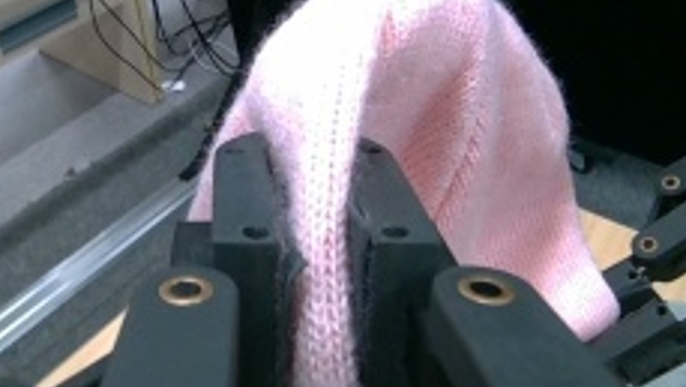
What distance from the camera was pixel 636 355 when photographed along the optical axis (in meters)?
0.220

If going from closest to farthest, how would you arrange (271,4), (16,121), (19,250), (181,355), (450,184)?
(181,355) → (450,184) → (19,250) → (271,4) → (16,121)

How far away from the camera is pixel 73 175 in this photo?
151.2 centimetres

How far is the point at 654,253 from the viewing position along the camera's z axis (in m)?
0.228

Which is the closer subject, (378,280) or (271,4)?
(378,280)

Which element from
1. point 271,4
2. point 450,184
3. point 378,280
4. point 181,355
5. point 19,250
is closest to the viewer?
point 181,355

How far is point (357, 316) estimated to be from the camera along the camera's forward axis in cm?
8.7

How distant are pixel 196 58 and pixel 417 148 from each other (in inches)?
74.02

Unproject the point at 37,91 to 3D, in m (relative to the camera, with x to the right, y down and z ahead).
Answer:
(-0.891, -0.296, 1.771)

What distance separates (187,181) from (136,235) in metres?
0.197

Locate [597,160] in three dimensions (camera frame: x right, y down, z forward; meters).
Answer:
(0.558, -0.078, 1.567)

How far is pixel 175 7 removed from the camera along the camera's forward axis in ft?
6.925

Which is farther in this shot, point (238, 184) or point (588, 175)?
point (588, 175)

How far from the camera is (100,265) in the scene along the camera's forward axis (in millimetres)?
1314

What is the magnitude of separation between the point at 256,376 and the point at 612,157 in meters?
1.609

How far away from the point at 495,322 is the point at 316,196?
0.099ft

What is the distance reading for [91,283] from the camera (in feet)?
4.195

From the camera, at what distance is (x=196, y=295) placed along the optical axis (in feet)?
0.236

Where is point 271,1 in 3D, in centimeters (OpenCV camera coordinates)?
(-16.6, -43.9, 146.0)

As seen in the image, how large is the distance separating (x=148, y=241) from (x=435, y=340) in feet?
4.495

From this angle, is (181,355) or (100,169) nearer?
(181,355)

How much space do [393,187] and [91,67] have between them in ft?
6.264

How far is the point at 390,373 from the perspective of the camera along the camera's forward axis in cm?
8.7
